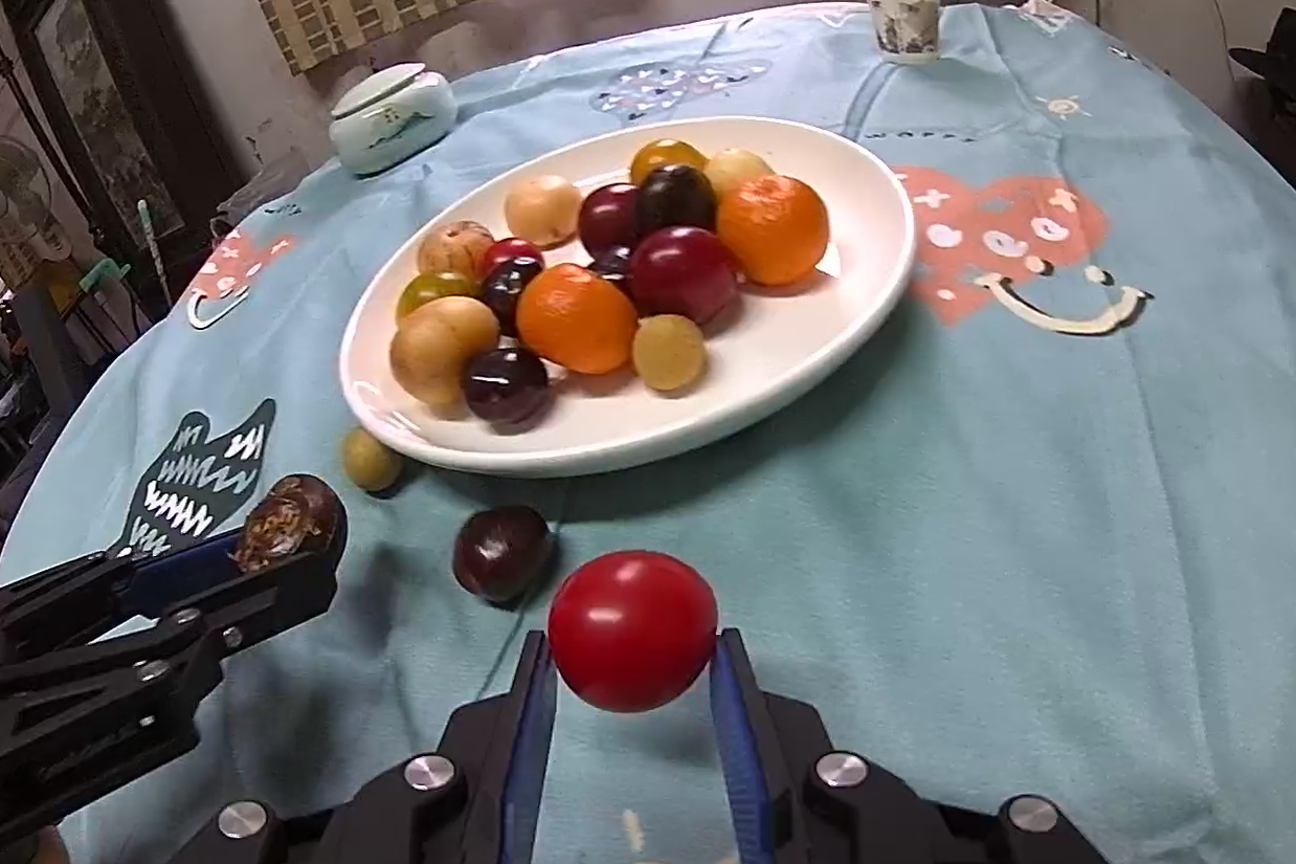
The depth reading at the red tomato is 10.8 cm.
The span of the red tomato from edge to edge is 3.1 cm.
